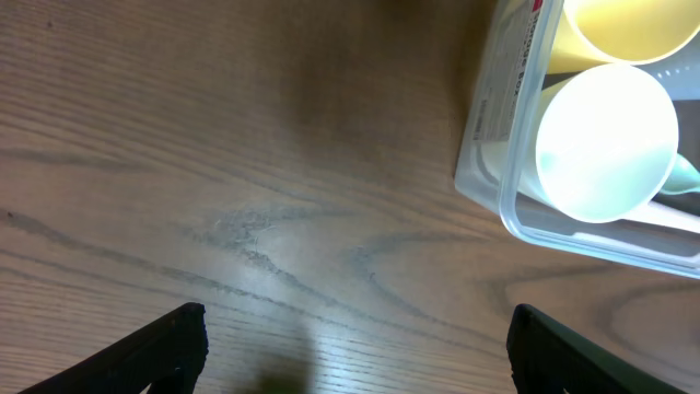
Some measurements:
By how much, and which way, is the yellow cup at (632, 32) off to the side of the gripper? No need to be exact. 6 in right.
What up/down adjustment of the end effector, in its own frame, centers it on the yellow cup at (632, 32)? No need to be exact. 3 in up.
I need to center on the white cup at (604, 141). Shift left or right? Right.
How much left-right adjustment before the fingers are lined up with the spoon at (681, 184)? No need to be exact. 10 in right.
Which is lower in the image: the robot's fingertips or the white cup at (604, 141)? The robot's fingertips.
